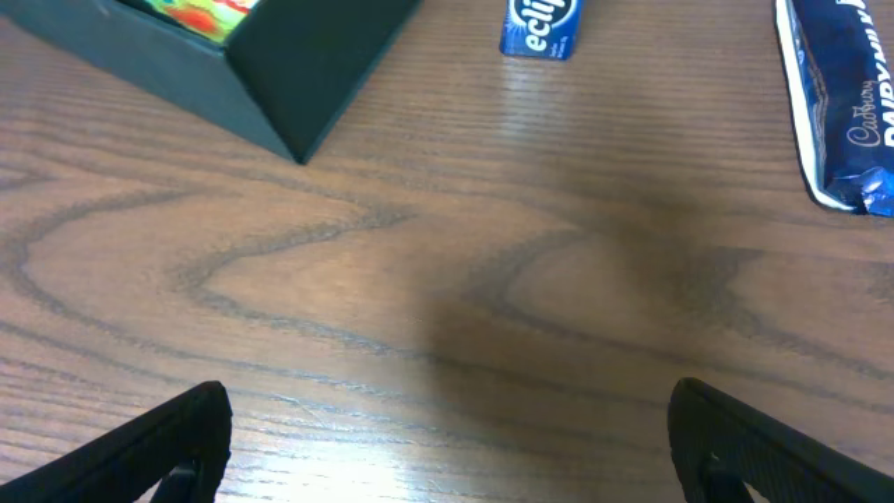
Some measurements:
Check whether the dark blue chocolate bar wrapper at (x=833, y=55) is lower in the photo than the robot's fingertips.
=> No.
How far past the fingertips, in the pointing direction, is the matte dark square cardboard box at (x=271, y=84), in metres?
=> 0.122 metres.
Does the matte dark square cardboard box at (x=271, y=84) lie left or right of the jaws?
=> Left.
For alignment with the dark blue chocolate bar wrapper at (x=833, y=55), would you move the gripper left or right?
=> Right.
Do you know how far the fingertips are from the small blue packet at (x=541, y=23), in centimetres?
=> 20.2 centimetres.
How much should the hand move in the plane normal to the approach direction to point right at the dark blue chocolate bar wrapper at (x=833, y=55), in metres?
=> Right by 0.183 metres, up by 0.067 metres.
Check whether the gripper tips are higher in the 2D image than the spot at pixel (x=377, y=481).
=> Yes.
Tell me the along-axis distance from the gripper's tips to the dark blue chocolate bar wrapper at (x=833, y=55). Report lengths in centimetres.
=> 16.1 centimetres.
